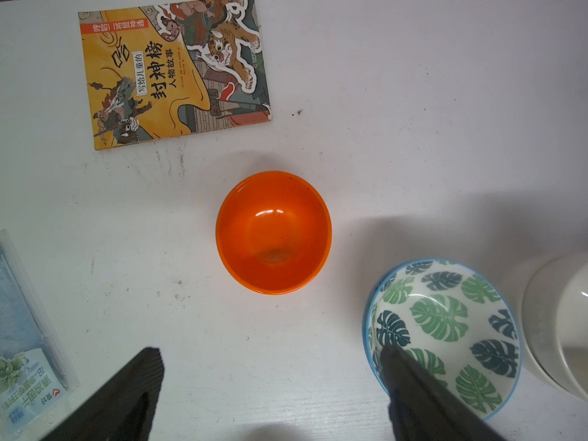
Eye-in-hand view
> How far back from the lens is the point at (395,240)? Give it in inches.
11.7 in.
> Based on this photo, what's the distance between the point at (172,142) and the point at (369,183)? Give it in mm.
Around 252 mm, point to point.
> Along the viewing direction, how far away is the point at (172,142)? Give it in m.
I'd say 0.304 m.
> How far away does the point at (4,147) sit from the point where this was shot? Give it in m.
It's roughly 0.290 m from the lens.
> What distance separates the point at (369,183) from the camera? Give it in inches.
It's about 12.1 in away.
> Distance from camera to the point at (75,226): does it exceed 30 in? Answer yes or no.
no
